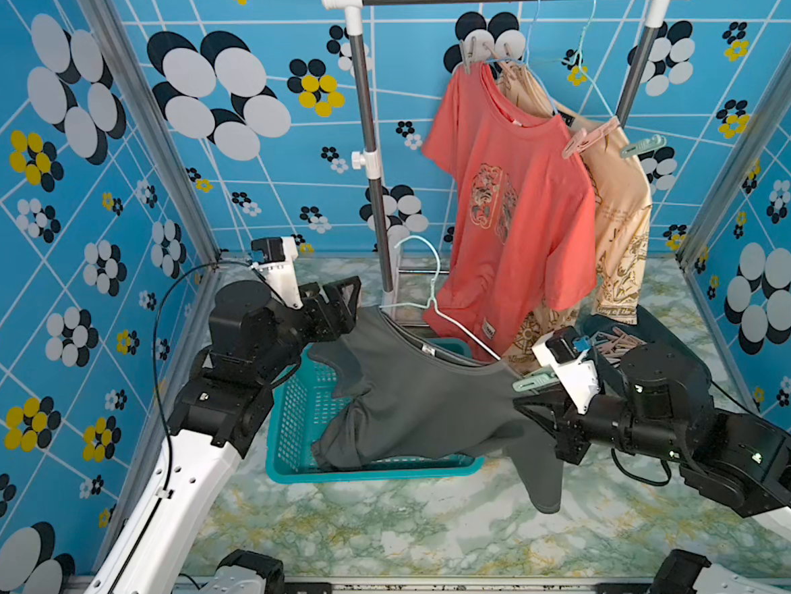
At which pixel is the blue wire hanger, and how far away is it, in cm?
(549, 95), 77.2 cm
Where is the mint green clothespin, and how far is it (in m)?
(635, 149), 0.622 m
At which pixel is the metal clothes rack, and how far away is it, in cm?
(368, 161), 82.6 cm
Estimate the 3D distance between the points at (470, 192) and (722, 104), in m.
0.529
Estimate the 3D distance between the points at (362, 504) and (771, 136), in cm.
104.0
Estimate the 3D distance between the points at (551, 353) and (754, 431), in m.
0.199
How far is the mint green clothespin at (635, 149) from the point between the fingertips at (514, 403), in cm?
35.5
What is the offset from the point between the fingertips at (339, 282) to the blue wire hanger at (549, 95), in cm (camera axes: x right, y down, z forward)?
31.7, -29.3, 6.4
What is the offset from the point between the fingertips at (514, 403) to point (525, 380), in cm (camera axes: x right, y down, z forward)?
0.7, -3.5, -3.0
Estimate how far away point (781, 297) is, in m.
0.951
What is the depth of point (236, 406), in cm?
49.4
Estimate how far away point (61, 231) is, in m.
0.763
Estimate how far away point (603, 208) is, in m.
0.708
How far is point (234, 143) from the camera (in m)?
1.033
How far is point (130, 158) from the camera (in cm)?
94.2
